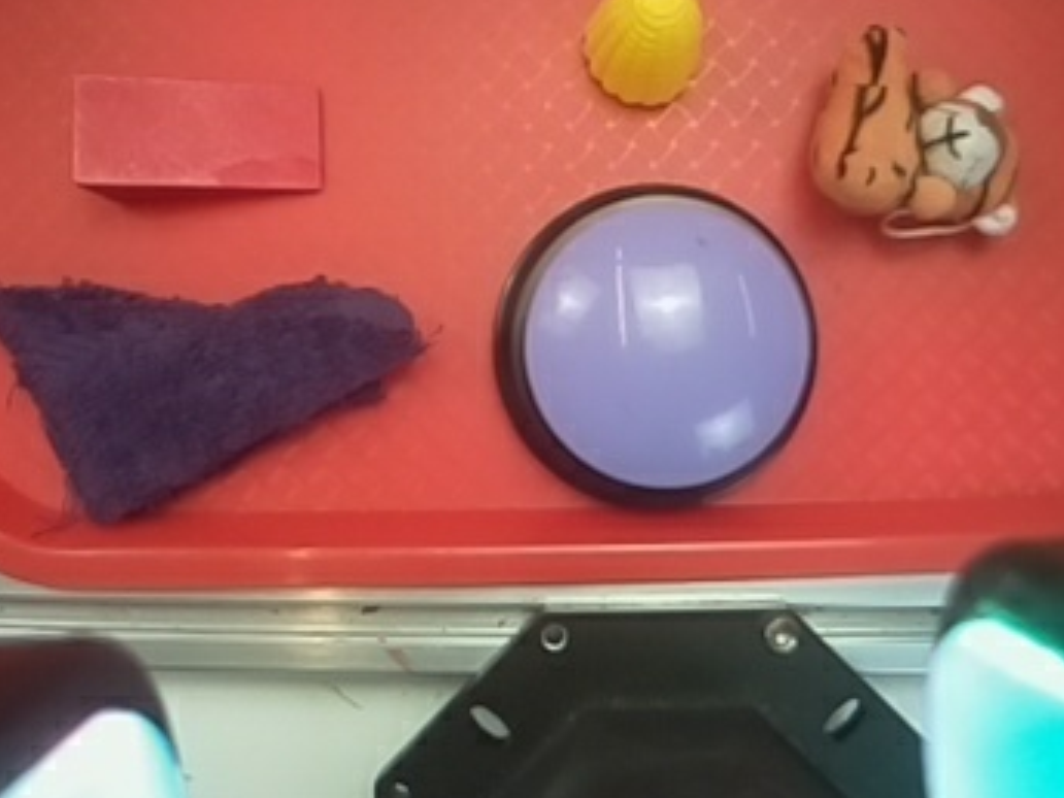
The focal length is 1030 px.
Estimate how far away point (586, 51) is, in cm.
28.4
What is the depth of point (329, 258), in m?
0.28
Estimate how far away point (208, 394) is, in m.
0.27
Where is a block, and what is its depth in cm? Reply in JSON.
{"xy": [196, 137], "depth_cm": 27.2}
